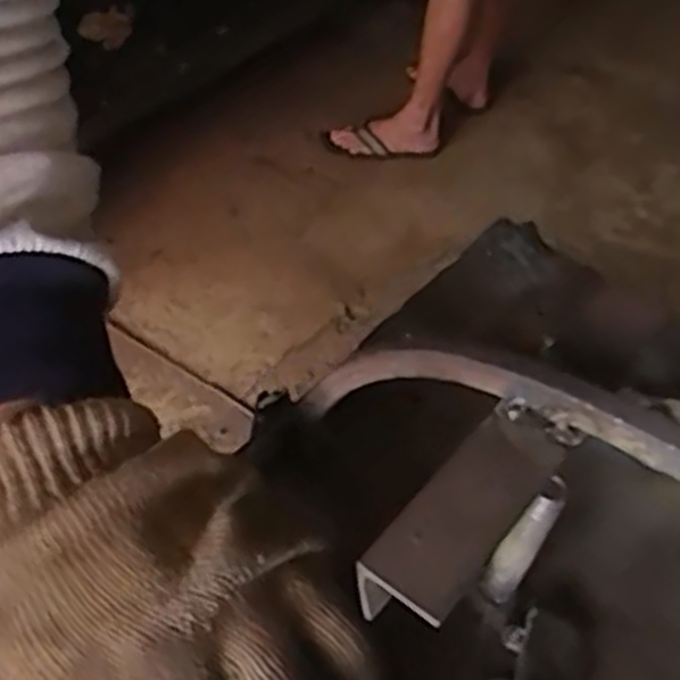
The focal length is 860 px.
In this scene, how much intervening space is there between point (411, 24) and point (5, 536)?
70.57 inches

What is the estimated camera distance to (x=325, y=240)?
67.51 inches

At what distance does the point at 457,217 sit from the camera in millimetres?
1755

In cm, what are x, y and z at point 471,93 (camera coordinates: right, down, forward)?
(28.3, -53.1, 185.9)

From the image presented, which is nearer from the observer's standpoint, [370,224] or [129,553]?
[129,553]

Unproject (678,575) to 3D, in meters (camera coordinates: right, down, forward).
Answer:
(0.127, 0.088, 0.328)

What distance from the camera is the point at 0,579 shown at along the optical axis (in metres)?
0.23

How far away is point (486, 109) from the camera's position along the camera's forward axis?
6.434ft

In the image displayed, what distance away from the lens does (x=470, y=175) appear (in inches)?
73.56

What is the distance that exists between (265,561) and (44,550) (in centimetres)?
5.9

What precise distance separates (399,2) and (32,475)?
5.846ft

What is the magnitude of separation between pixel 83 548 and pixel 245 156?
1767 millimetres

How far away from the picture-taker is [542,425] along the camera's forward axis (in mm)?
249

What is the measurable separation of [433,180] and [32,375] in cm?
163.1

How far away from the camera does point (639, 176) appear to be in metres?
1.80

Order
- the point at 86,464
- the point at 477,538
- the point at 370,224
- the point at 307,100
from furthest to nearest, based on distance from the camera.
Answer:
the point at 307,100
the point at 370,224
the point at 86,464
the point at 477,538

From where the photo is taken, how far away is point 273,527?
0.26 metres

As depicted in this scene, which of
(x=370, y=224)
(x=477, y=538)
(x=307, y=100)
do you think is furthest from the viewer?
(x=307, y=100)

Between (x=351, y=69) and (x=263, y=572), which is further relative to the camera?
(x=351, y=69)

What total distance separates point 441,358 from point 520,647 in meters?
0.11

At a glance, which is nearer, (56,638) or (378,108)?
(56,638)

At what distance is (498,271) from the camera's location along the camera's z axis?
43.8cm

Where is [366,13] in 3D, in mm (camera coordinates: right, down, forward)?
(58, -714, 1877)
